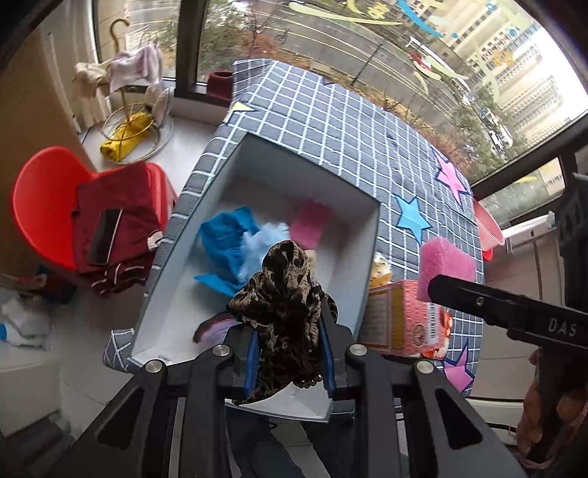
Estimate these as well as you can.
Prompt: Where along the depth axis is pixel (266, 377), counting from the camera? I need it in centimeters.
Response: 10.9 centimeters

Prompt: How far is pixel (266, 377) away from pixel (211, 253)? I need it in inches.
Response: 7.4 inches

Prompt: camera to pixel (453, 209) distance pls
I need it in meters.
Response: 0.533 meters

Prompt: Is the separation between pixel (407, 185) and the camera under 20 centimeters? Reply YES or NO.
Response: NO

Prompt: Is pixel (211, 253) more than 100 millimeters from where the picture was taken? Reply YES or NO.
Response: YES

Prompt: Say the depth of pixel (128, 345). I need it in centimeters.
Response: 26.3 centimeters

